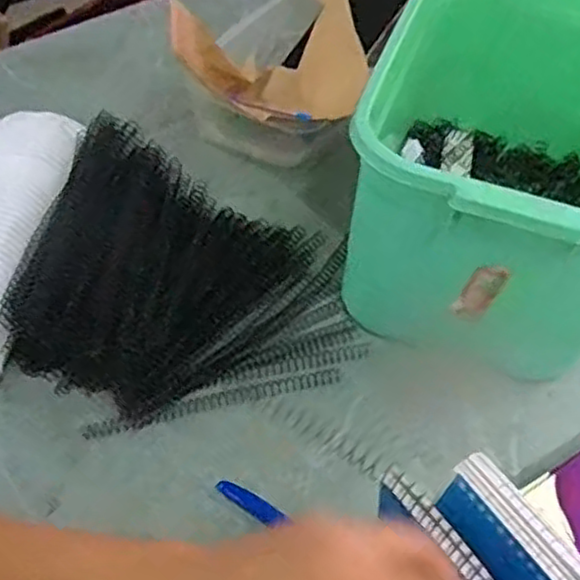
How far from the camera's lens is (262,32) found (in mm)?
845

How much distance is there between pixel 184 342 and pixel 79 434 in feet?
0.362

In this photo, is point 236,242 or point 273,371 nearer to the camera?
point 273,371

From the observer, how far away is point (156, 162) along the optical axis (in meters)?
0.637

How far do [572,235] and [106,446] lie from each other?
352 mm

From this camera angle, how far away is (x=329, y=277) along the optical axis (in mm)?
646

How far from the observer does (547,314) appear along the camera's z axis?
0.549 metres

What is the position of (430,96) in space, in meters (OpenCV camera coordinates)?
(0.143, -0.196, 0.766)

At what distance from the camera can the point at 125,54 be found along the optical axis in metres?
0.886

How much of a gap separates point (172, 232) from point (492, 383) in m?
0.295

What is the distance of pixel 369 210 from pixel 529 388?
0.197m

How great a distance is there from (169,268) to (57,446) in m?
0.171

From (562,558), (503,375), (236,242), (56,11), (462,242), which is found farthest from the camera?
(56,11)

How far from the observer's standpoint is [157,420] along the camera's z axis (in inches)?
21.08

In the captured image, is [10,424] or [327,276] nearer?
[10,424]

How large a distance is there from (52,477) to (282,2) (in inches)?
23.87

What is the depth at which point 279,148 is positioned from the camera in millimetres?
752

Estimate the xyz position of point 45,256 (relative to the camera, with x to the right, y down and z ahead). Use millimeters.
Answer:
(-192, -26, 546)

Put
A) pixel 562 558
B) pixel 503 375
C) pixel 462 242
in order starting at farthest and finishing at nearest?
pixel 503 375 → pixel 462 242 → pixel 562 558

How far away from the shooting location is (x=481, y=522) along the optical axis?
0.314 meters

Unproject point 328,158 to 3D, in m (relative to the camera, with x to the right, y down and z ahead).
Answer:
(0.038, -0.133, 0.752)

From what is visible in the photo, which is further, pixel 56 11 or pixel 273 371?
pixel 56 11

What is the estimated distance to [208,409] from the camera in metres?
0.545
